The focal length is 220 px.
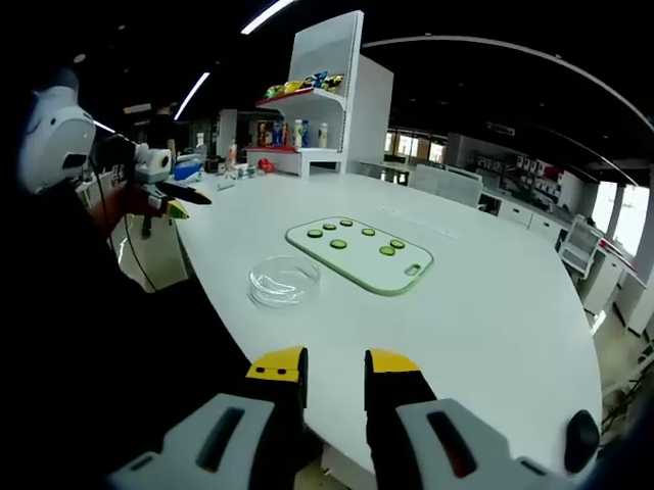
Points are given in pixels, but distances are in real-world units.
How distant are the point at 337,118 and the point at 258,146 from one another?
603mm

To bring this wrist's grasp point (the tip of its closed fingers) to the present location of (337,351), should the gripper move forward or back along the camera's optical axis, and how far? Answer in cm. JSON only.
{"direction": "forward", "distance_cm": 9.0}

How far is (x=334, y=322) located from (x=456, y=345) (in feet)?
0.53

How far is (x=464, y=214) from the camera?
2.651 ft

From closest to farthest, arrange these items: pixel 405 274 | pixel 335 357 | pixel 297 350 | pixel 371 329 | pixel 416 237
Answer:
1. pixel 297 350
2. pixel 335 357
3. pixel 371 329
4. pixel 405 274
5. pixel 416 237

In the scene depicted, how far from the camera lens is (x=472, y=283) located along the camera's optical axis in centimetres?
35.3

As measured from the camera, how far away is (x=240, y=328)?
227mm

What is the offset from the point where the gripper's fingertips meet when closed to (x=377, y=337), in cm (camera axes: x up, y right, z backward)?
(-5.4, 3.5, -11.2)

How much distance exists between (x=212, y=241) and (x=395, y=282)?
380 mm

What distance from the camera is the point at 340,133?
4.185 feet

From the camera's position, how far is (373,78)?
260.9 cm

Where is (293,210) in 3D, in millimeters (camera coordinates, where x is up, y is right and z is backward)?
(104, -134, -620)

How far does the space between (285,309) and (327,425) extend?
15.9cm

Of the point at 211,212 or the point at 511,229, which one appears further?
the point at 511,229

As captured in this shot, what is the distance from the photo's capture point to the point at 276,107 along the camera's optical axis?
1378 millimetres

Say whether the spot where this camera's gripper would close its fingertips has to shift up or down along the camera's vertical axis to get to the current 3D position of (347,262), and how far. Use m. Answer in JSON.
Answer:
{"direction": "up", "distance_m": 0.026}

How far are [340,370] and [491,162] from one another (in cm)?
620.3

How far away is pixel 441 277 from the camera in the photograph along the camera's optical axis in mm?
365

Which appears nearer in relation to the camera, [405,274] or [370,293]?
[370,293]

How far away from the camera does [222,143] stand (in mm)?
5228

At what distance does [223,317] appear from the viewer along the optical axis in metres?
0.24

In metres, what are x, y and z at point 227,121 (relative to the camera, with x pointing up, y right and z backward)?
(3.736, -3.365, -5.062)

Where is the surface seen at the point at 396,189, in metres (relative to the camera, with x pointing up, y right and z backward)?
(0.300, 0.306, -1.089)

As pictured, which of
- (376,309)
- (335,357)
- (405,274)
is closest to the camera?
(335,357)

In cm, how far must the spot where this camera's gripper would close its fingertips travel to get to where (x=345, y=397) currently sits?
9.6

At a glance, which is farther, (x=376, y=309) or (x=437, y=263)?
(x=437, y=263)

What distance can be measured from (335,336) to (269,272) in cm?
16.2
